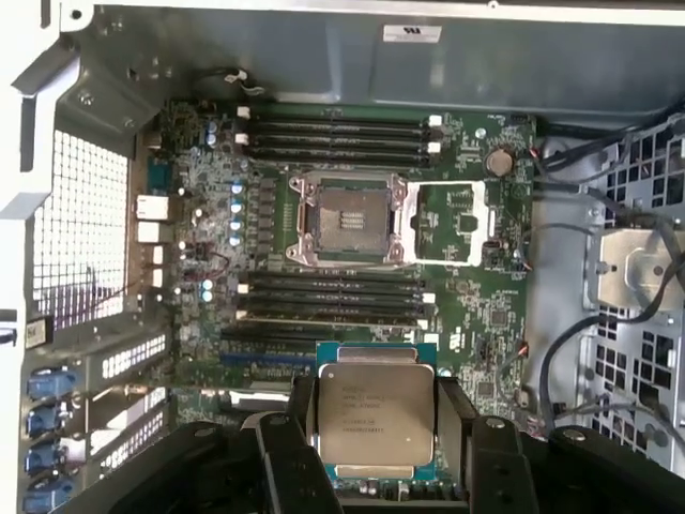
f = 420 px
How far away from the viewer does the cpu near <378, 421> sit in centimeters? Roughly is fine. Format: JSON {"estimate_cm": 16}
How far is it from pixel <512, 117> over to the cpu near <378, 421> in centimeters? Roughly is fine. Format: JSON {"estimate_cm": 28}
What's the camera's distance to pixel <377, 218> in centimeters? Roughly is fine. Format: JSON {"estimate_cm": 34}
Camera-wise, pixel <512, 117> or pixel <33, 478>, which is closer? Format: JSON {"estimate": "pixel <33, 478>"}
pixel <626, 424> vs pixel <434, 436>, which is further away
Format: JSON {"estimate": "pixel <626, 424>"}
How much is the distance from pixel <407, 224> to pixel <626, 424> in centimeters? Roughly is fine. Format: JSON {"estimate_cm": 22}
